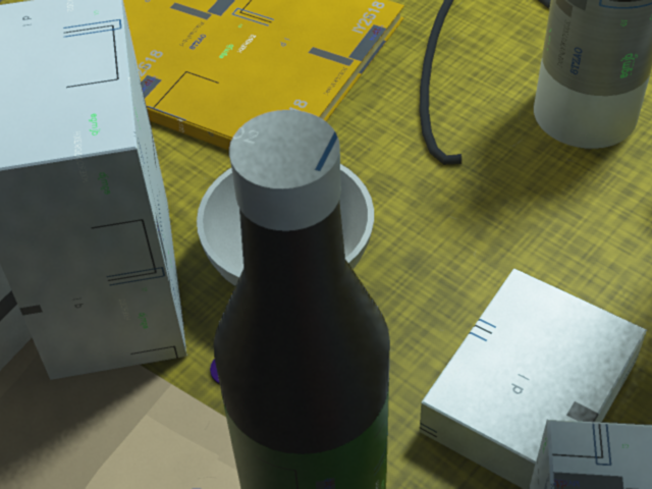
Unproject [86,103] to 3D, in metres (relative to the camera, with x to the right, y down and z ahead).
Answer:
(-0.097, -0.057, 0.424)

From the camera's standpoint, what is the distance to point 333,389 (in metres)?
0.334

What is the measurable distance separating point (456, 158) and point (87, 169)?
0.817 feet

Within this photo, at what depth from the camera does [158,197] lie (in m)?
0.501

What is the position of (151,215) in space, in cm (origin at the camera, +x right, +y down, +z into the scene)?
(-7.3, -1.2, 43.8)

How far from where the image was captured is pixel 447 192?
0.585 m

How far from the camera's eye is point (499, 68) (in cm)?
64.9

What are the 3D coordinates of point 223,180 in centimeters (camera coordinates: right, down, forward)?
(-5.3, -3.3, 54.5)

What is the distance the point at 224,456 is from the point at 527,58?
0.322 metres

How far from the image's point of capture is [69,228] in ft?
1.425

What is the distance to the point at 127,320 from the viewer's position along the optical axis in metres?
0.489

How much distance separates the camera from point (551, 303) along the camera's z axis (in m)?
0.501

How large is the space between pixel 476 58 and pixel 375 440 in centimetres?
34.5

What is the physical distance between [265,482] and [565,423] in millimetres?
135

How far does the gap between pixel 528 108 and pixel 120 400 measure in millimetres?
294

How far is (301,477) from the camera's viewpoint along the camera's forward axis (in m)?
0.368

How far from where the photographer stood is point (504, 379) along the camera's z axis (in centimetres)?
47.5
